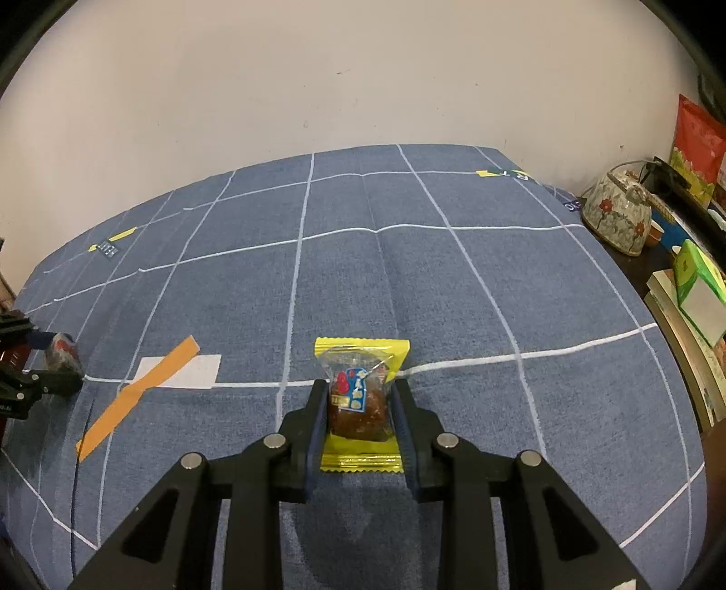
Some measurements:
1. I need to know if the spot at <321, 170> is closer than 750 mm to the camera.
yes
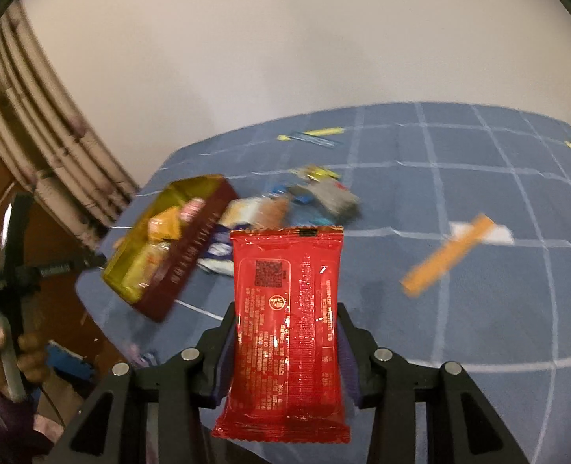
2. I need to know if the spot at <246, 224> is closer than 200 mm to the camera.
no
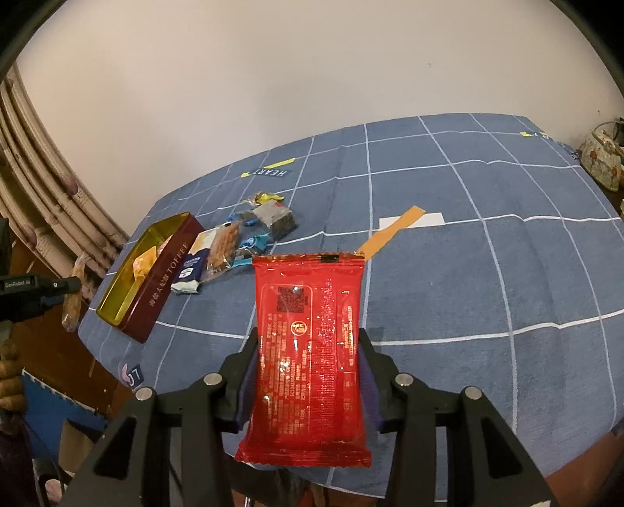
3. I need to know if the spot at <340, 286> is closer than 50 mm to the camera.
no
